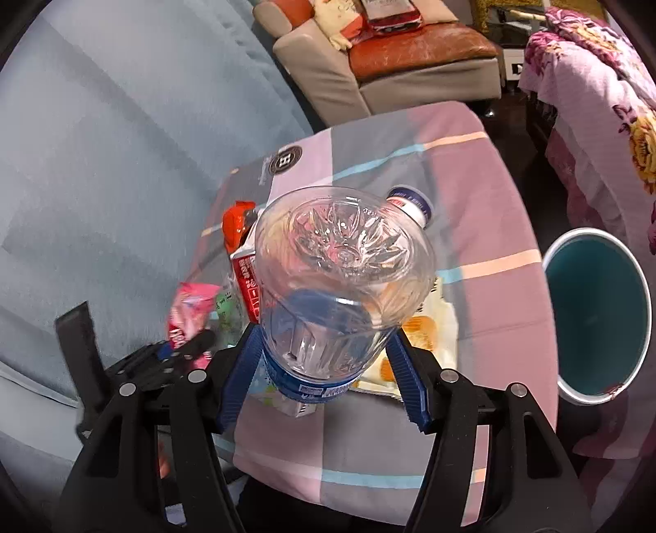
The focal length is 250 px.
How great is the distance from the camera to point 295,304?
89 millimetres

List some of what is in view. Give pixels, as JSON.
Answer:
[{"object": "teal bin", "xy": [598, 319]}, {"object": "flowered pink cover", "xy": [594, 102]}, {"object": "clear plastic bottle", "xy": [342, 279]}]

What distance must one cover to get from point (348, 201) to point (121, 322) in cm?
46.9

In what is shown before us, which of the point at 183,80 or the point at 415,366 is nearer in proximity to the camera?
the point at 415,366

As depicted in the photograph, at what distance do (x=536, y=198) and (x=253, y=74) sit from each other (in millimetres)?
1117

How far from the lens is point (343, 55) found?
0.916 meters

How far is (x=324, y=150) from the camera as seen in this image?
1.439 feet

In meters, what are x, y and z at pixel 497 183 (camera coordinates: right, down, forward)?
(0.219, -0.103, 0.251)

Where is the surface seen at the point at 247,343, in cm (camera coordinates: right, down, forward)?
(-3.2, 3.3, 9.9)

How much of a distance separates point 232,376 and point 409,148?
1.240ft

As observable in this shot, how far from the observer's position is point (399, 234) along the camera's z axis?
0.337 ft

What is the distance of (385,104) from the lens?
91.5 centimetres

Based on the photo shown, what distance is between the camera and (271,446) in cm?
24.2

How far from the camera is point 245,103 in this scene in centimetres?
65.8

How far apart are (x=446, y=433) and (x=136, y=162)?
0.593 meters

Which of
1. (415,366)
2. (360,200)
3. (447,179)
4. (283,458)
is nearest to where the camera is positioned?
(415,366)

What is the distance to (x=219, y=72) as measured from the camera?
544mm

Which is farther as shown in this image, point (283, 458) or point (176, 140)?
point (176, 140)
